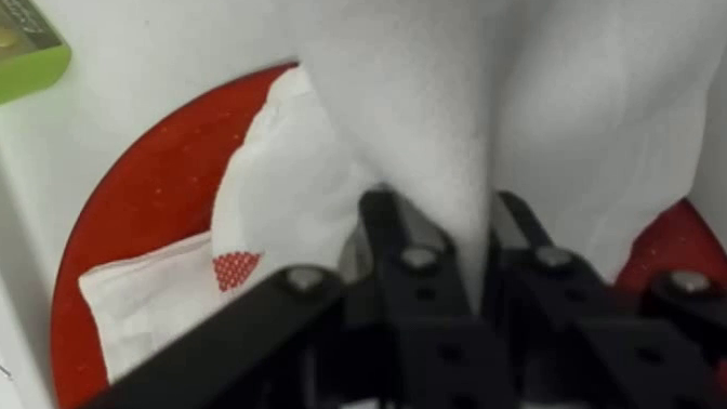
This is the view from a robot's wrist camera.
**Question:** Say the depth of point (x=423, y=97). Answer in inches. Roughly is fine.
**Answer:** Maybe 6 inches.

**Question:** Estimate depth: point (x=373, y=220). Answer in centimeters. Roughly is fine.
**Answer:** 15 centimeters.

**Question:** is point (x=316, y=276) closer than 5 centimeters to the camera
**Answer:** no

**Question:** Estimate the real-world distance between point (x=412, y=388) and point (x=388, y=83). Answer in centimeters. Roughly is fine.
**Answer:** My estimate is 7 centimeters.

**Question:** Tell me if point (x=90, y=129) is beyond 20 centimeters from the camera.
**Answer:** yes

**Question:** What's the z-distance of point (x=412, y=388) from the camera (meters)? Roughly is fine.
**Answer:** The depth is 0.10 meters.

